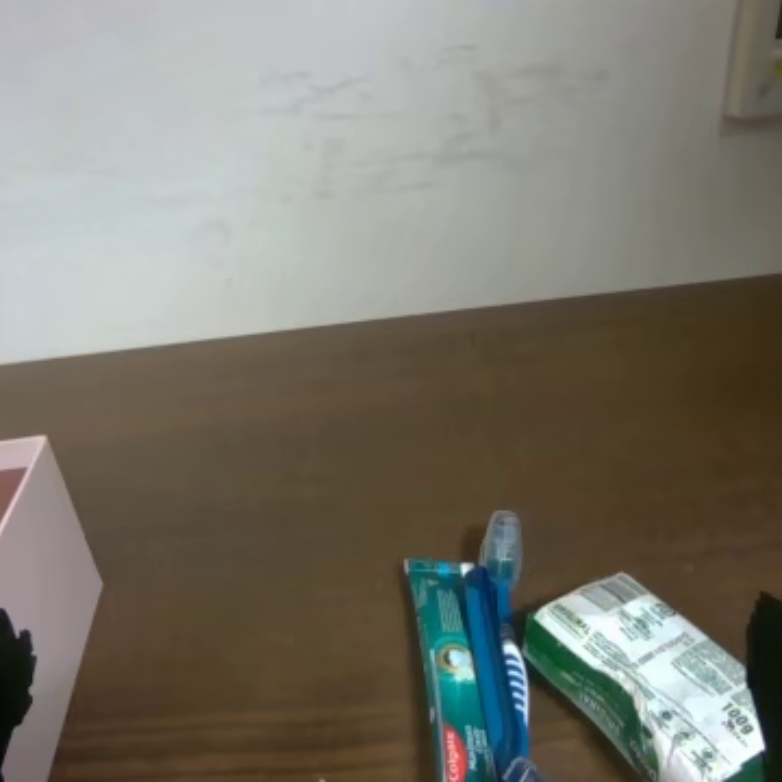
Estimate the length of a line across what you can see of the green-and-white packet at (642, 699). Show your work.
True size ≈ 5.1 cm
Edge pixels: (608, 734), (706, 636)
Size in pixels = √((706 - 608)² + (734 - 636)²) = 139 px
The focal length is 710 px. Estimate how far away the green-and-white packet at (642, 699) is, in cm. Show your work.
Distance = focal length × true size / size in pixels = 710 × 5.1 / 139 = 26.1 cm
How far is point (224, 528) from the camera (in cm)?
39.5
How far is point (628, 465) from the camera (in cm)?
40.8
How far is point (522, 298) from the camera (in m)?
0.629
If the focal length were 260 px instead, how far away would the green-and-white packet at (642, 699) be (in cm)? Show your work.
Distance = focal length × true size / size in pixels = 260 × 5.1 / 139 = 9.5 cm
